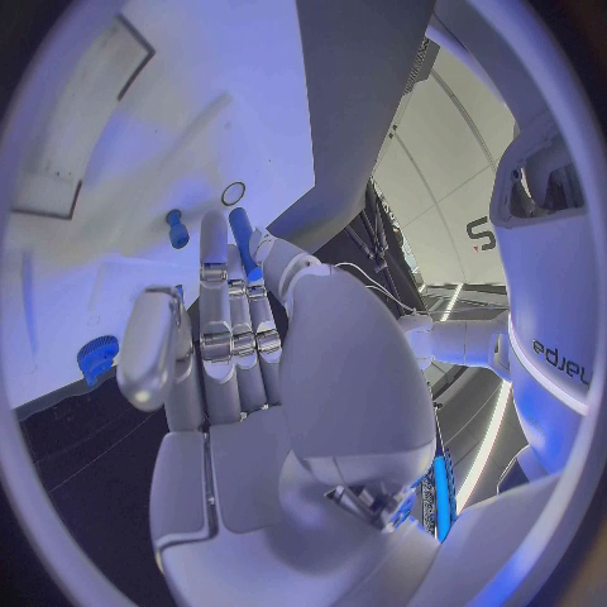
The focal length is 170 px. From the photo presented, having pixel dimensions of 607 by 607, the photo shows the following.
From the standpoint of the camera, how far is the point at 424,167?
144.3cm

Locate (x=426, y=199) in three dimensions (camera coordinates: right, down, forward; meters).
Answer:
(1.686, -1.085, 1.677)

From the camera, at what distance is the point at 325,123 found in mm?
125

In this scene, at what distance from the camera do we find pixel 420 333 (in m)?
0.358

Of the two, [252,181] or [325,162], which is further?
[325,162]

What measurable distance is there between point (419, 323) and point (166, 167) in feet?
1.625

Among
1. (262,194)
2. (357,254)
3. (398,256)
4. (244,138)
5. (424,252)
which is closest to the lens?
(244,138)

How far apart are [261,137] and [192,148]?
5.1 cm

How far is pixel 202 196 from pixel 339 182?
0.233 metres

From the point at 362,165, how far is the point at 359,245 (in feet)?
1.354

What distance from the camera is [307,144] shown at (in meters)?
0.138

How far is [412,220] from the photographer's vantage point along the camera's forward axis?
2112mm

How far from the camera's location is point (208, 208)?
11.9 cm

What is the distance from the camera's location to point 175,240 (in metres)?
0.093

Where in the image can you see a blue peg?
(243, 244)

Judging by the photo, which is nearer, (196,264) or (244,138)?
(244,138)

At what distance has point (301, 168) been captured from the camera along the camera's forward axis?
0.544 ft

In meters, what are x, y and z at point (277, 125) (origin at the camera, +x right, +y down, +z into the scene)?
(-0.014, -0.105, 0.100)
